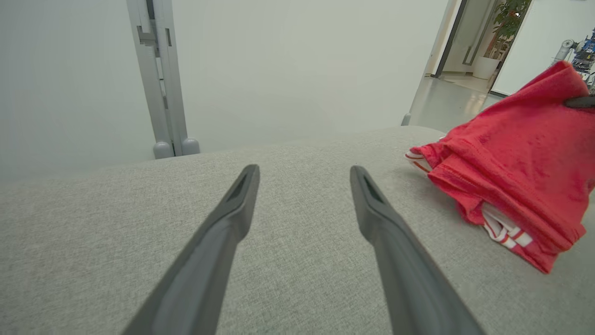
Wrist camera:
Estimate the true distance between the point at (320, 22) and the point at (134, 42).
about 47 cm

Depth of the point at (57, 150) from the viewer?
about 48 cm

What's the distance to the point at (320, 22) from the camera position?
about 64 cm

